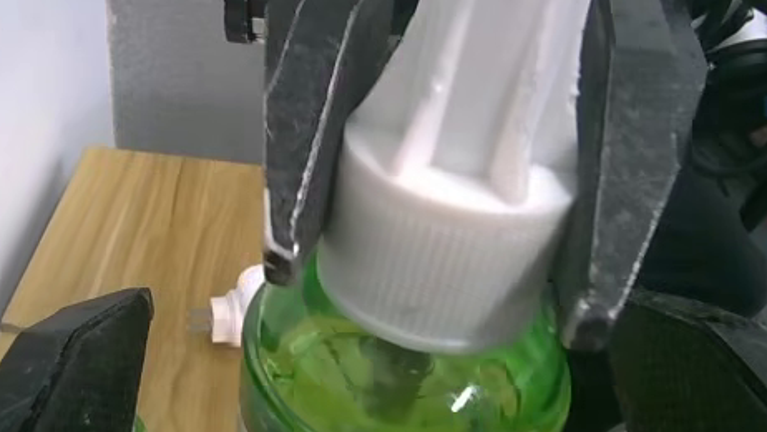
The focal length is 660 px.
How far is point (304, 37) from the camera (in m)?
0.08
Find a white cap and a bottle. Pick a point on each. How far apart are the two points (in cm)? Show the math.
White cap: at (455, 186), depth: about 7.1 cm
Bottle: at (407, 392), depth: about 8.7 cm
Offset across the image: about 2.6 cm
Depth offset = 8.7 - 7.1 = 1.6 cm
Total distance = sqrt(offset across the image^2 + depth offset^2) = sqrt(2.6^2 + 1.6^2) = 3.1 cm
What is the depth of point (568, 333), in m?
0.07
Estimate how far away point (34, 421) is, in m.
0.07
